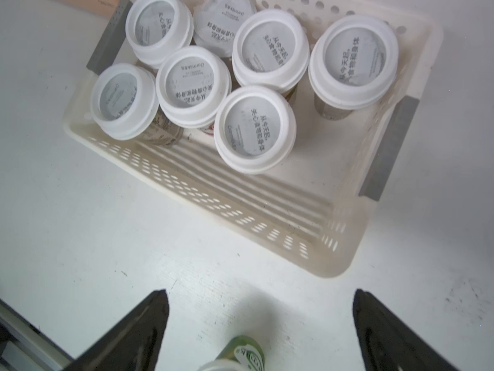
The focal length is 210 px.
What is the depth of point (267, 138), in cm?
17.9
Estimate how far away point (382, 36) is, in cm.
17.0
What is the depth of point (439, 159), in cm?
22.3
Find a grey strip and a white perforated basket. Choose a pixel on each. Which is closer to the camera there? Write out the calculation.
Grey strip: pixel (389, 147), depth ≈ 15.5 cm
White perforated basket: pixel (302, 209), depth ≈ 23.7 cm
Depths: 15.5 < 23.7
Answer: grey strip
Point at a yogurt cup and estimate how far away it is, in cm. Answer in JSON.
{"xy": [354, 58], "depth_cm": 17.8}
